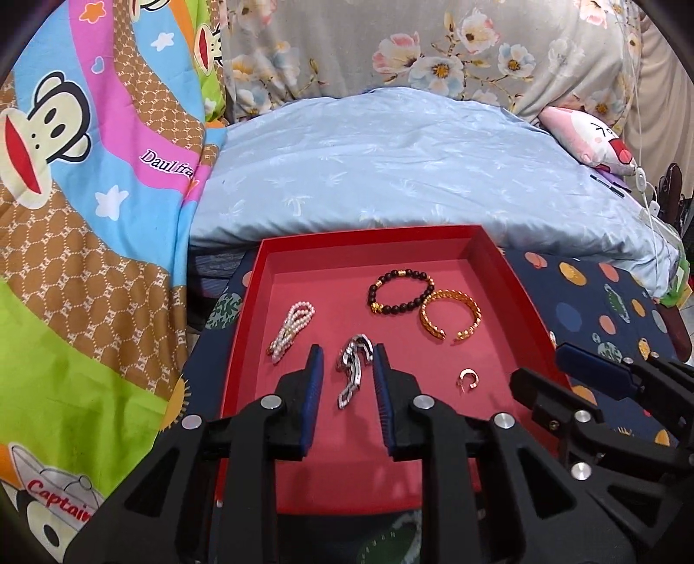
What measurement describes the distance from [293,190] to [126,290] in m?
0.256

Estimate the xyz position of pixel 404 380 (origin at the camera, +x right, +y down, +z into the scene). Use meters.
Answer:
(0.021, 0.035, 0.090)

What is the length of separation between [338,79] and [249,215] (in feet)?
2.684

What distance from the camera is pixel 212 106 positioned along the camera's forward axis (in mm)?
599

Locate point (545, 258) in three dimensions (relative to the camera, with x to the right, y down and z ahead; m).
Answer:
(0.271, -0.032, 0.291)

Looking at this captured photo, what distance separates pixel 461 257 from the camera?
0.962 feet

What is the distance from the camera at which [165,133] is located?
1.191 ft

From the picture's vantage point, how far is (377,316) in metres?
0.247

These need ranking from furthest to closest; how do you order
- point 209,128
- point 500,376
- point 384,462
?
point 209,128 > point 500,376 > point 384,462

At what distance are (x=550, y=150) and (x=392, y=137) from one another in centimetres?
58.1

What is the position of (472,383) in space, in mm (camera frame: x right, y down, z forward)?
(102, 82, 189)

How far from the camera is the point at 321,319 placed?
9.73 inches

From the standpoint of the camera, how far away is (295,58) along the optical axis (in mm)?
696

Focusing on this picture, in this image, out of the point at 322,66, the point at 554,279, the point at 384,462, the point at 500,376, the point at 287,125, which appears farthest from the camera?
the point at 322,66

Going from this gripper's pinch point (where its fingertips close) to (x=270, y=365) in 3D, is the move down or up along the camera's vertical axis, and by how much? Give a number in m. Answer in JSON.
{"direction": "down", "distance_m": 0.037}

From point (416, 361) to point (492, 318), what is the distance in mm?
94

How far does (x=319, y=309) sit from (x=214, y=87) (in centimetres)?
79.7

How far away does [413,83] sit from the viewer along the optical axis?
77.4 cm

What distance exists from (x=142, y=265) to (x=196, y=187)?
17.1 centimetres

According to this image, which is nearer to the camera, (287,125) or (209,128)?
(209,128)

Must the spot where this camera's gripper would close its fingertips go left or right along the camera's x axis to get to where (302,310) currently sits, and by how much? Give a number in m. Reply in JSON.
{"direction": "left", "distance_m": 0.042}

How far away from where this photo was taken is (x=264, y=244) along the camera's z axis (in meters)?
0.263

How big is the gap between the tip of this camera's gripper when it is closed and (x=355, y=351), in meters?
0.080

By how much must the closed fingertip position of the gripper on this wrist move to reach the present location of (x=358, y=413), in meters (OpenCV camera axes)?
(0.009, 0.064, 0.053)

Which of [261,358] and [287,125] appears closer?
[261,358]

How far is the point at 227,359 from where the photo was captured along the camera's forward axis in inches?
8.75

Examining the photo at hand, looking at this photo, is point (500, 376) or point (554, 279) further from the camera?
point (554, 279)
